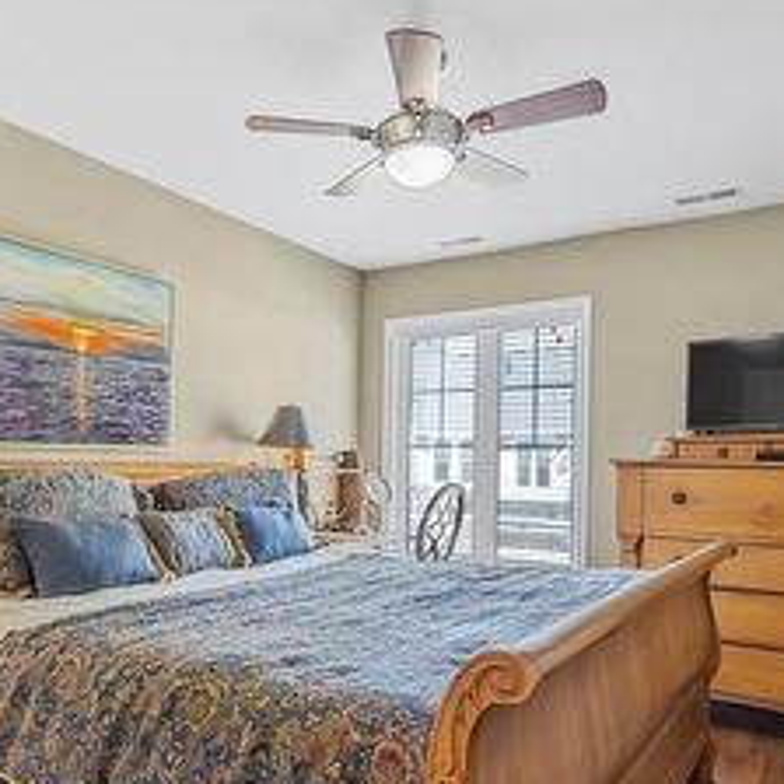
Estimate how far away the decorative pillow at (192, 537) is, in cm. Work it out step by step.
Edge pixels: (140, 514), (244, 565)
Real size ≈ 43.6 cm
Apparent size = √((244 - 140)² + (565 - 514)²) = 116 px
Focal length ≈ 770 px
Depth = focal length × real size / apparent size = 770 × 43.6 / 116 = 289.4 cm
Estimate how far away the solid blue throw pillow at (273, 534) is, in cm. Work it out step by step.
Edge pixels: (239, 540), (306, 523)
Real size ≈ 28.8 cm
Apparent size = √((306 - 239)² + (540 - 523)²) = 69 px
Depth = focal length × real size / apparent size = 770 × 28.8 / 69 = 321.4 cm
